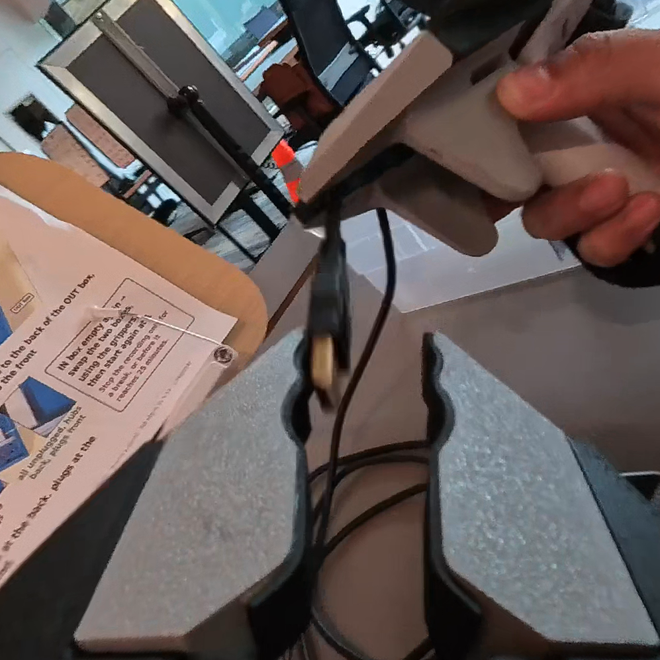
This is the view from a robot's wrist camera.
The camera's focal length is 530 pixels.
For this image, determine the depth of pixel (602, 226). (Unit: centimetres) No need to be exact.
Approx. 20 centimetres
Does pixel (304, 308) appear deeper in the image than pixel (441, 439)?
Yep
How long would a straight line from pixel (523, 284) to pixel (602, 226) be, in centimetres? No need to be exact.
Approx. 15 centimetres
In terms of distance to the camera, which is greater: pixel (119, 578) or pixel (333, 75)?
Pixel (333, 75)
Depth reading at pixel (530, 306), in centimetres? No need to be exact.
Approx. 33 centimetres
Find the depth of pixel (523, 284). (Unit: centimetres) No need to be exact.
Approx. 35 centimetres
